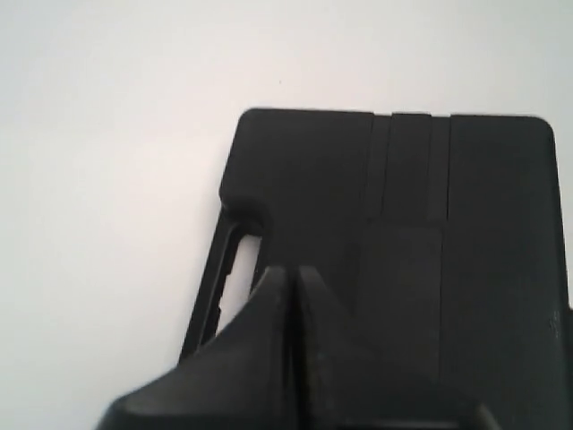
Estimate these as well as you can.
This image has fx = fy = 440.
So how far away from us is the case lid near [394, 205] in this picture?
Close to 278 millimeters.
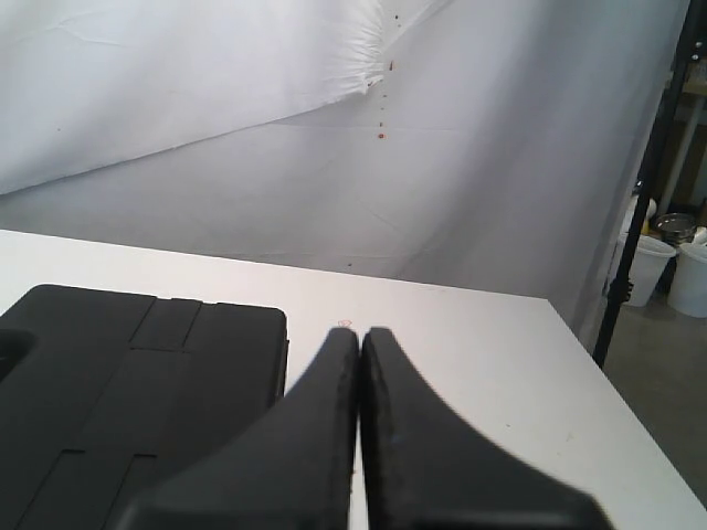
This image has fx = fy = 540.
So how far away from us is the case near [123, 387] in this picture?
Close to 365 millimeters.
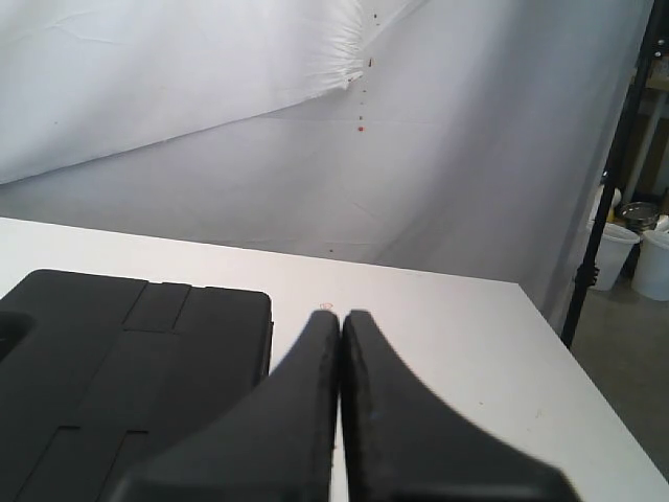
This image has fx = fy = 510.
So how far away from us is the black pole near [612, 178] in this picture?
Close to 964 millimeters.
